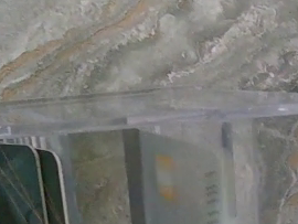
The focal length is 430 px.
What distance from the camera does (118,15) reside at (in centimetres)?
14.0

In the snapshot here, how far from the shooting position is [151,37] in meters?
0.142

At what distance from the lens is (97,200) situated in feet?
0.468

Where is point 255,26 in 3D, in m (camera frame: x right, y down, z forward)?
(0.037, -0.029, 0.147)

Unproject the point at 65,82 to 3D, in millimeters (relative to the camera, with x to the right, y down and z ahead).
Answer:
(-25, -9, 139)

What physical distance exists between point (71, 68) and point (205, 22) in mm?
46

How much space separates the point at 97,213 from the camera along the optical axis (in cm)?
14.3

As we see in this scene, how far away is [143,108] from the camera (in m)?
0.134

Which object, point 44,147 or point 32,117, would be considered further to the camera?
point 32,117

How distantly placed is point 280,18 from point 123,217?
3.43 inches

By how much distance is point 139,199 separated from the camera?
0.469 ft

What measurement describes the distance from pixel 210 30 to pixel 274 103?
0.033 meters

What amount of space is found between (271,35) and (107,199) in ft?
0.259

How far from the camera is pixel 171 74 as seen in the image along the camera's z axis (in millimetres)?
144

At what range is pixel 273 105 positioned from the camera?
14.6 centimetres

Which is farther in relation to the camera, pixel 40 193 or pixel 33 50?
pixel 33 50

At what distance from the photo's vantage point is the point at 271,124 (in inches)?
5.93

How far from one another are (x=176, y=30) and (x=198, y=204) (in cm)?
6.7

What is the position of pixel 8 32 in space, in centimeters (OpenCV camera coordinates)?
(-4.1, -2.3, 13.5)

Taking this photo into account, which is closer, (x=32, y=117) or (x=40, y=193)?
(x=40, y=193)

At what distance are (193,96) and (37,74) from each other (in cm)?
4.9
